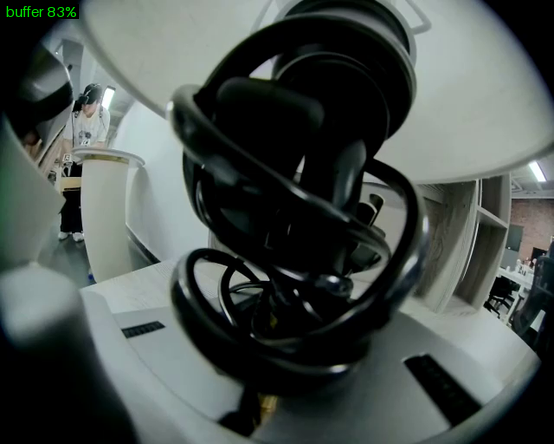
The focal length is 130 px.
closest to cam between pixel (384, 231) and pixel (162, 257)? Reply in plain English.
Pixel (384, 231).
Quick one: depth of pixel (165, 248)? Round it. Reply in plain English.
66 cm, roughly.
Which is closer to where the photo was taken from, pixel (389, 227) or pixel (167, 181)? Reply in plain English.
Pixel (389, 227) is the nearer one.
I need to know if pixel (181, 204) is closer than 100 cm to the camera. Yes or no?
yes
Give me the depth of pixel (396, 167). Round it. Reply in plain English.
About 27 cm.
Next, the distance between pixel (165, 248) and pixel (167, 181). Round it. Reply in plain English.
Around 41 cm, point to point.
